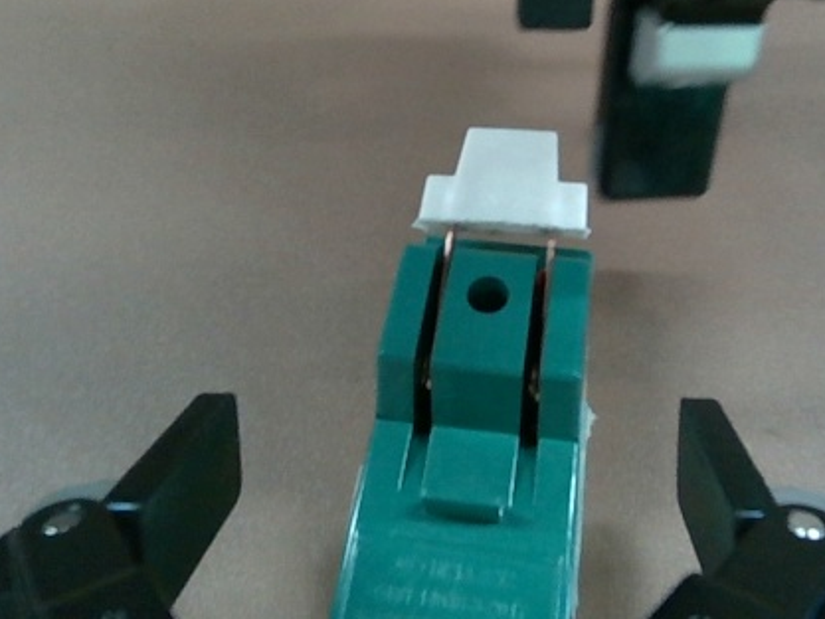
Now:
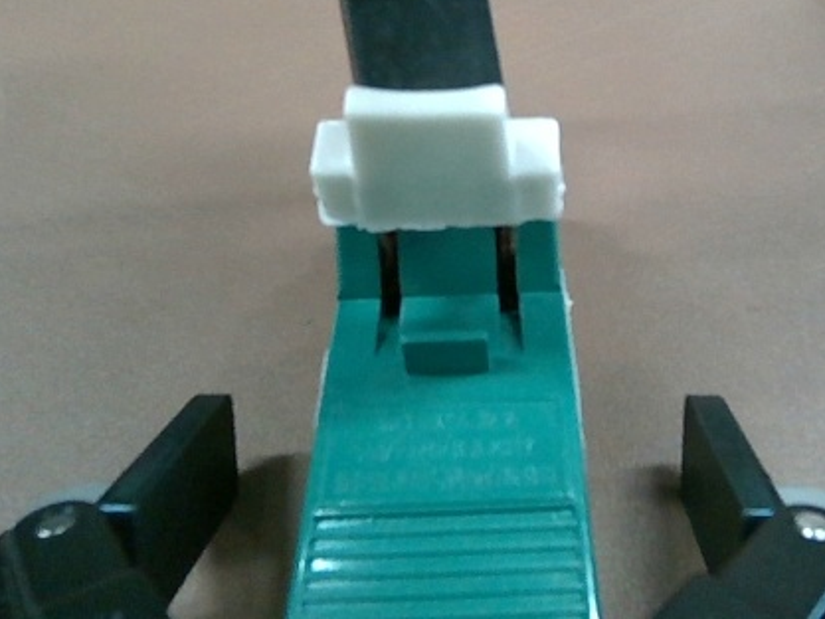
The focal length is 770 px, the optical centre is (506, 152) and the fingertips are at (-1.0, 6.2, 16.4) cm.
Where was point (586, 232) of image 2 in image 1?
[627, 310]
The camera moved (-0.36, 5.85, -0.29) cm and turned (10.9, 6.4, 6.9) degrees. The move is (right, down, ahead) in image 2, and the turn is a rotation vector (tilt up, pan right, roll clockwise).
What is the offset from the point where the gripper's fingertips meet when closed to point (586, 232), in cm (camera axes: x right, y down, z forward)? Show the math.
In image 1: (627, 310)
Lens distortion: small
With the camera's turn undone = (627, 310) rotated by (-10.9, -6.4, -6.9) degrees = (572, 456)
Parallax in y = 456 - 232 = 224 px
Pixels from centre = 456 - 152 = 304 px
Depth = (focal length * move down - pixels from centre * move ahead) / parallax = (770 * 5.85 - 304 * (-0.29)) / 224 = (4504.5 - (-88.16)) / 224 = 4592.66 / 224 = 20.5 cm
Right of the camera = (x - centre x) * depth / focal length = (586 - 506) * 20.5 / 770 = 2.1 cm
Down from the camera = (y - centre y) * depth / focal length = (232 - 152) * 20.5 / 770 = 2.1 cm
Offset = (right, down, depth) - fingertips = (2.1, 2.1, 20.5) - (-1.0, 6.2, 16.4) = (3.1, -4.1, 4.1) cm
Between the fingers? no
